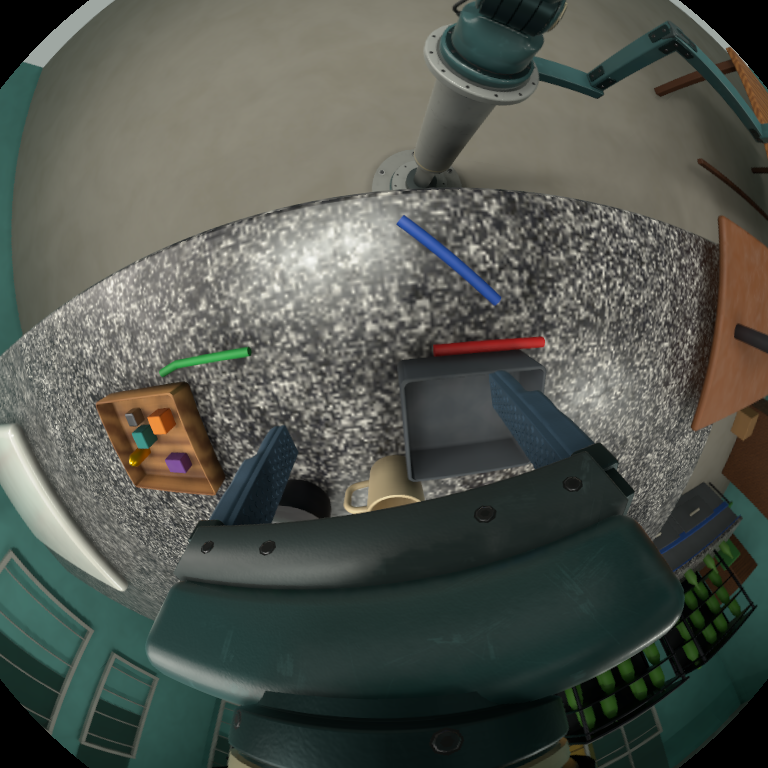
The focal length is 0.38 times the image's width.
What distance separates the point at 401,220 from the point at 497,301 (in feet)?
0.510

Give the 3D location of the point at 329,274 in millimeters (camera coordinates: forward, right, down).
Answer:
(344, -68, -137)

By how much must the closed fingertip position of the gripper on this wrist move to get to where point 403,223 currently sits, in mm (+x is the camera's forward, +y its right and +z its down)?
(155, 21, -205)

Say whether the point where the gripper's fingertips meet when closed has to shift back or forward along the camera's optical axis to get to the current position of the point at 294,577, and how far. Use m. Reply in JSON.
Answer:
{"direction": "back", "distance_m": 0.102}

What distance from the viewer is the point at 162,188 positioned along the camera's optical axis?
96.5 cm

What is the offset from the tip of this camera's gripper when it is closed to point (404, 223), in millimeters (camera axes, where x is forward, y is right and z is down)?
(155, 22, -205)

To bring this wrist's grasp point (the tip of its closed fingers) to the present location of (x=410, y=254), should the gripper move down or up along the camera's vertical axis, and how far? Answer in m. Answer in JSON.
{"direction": "up", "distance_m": 0.177}

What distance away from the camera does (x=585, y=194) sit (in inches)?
39.62

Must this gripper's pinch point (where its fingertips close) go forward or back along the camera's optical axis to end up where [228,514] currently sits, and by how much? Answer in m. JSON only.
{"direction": "back", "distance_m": 0.061}

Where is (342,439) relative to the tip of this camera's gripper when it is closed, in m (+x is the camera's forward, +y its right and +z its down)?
(0.284, -0.065, 0.067)

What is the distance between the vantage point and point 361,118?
0.910 metres

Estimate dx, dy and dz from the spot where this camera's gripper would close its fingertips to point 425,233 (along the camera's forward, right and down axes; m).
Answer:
(0.160, 0.047, -0.195)

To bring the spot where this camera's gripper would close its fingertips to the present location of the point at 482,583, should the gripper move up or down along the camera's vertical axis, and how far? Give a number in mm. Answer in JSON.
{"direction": "down", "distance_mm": 16}

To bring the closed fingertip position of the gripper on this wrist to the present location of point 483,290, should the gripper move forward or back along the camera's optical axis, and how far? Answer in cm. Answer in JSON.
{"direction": "forward", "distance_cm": 18.5}

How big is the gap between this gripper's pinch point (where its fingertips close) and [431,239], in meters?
0.254

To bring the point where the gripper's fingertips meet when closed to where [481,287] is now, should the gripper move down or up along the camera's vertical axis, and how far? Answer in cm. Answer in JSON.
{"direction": "up", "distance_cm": 13.7}

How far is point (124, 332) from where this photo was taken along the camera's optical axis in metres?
0.360

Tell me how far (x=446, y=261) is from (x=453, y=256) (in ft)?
0.035

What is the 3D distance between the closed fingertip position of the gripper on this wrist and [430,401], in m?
0.262
